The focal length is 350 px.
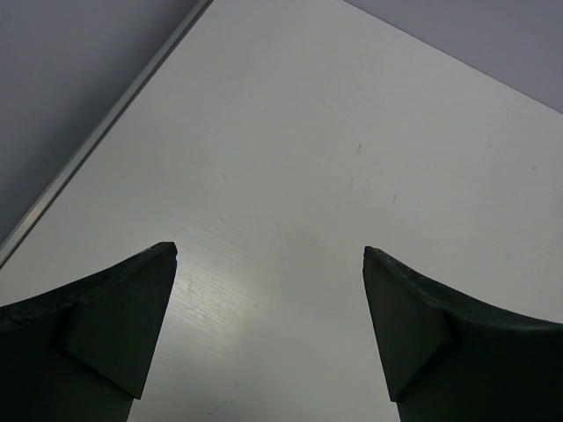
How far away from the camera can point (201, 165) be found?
0.431 meters

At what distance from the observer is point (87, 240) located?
37.6 cm

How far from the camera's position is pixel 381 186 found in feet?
1.553

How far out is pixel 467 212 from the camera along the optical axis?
488mm

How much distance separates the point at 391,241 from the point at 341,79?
0.845 ft

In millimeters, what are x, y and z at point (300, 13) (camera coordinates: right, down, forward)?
(31, -325, 555)

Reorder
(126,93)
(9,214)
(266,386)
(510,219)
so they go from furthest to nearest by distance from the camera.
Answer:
(510,219)
(126,93)
(9,214)
(266,386)

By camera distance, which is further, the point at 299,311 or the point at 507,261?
the point at 507,261

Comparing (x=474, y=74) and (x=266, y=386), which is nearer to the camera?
(x=266, y=386)

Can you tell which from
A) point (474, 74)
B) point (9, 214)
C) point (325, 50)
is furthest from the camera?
point (474, 74)

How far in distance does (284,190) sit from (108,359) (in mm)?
359

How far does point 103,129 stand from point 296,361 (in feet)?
1.202

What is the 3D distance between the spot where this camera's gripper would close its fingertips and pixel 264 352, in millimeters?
260

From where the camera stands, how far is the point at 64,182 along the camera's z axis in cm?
39.8

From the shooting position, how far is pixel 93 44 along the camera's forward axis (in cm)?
40.5

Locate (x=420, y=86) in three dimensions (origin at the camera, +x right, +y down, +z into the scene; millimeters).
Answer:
(225, -206, 553)

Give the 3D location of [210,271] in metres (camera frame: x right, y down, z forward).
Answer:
(-0.080, 0.064, 0.390)

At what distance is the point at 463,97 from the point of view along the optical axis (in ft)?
1.852

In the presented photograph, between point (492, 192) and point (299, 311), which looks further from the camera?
point (492, 192)

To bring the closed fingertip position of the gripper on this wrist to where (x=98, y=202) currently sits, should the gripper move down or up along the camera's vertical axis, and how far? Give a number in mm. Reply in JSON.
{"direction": "up", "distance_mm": 30}

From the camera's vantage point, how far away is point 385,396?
0.382 m

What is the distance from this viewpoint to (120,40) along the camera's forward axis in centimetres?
44.4

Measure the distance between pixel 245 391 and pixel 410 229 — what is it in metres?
0.284

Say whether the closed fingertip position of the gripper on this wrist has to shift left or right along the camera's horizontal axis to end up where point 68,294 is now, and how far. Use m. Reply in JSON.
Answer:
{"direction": "left", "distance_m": 0.049}

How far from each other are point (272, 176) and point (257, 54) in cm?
19.9

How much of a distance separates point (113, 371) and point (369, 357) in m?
0.352

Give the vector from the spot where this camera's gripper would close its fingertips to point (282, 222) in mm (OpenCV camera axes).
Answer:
(8, -6, 278)
